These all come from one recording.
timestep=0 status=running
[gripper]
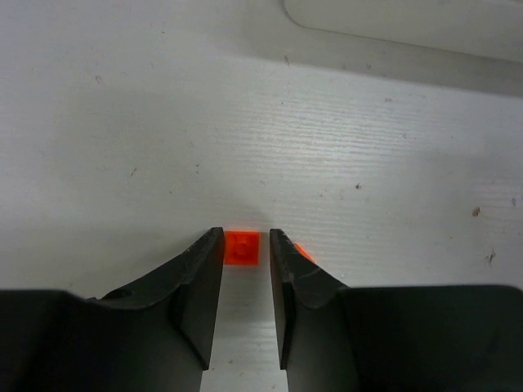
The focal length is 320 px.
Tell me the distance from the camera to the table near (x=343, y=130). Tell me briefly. About 6.4 inches from the camera.
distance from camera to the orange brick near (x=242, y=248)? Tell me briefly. Maybe 6.0 inches.
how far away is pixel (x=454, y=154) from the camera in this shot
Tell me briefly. About 6.8 inches from the camera.
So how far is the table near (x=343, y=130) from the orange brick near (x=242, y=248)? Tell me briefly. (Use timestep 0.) They're about 3.1 inches apart.
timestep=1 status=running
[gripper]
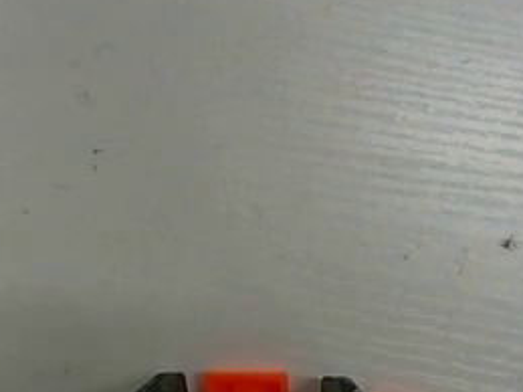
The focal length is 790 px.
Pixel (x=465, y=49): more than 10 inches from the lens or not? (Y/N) N
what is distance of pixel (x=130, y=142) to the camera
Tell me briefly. Somewhere near 6.1 inches.
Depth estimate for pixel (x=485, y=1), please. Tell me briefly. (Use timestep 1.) Estimated at 6.1 inches.
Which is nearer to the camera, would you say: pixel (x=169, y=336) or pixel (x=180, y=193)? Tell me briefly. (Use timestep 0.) Pixel (x=169, y=336) is closest.
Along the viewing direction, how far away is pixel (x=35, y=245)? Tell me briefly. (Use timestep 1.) Its depth is about 6.0 inches.
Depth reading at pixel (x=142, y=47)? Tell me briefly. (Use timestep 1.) Depth: 6.2 inches.
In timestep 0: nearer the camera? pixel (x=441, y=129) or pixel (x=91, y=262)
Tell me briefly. I'd say pixel (x=91, y=262).
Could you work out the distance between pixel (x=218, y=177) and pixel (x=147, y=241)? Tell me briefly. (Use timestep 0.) approx 1.8 inches
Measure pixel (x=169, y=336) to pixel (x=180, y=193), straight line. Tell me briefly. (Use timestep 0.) I get 3.8 inches.
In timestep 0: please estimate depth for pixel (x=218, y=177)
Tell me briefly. Looks like 6.0 inches.
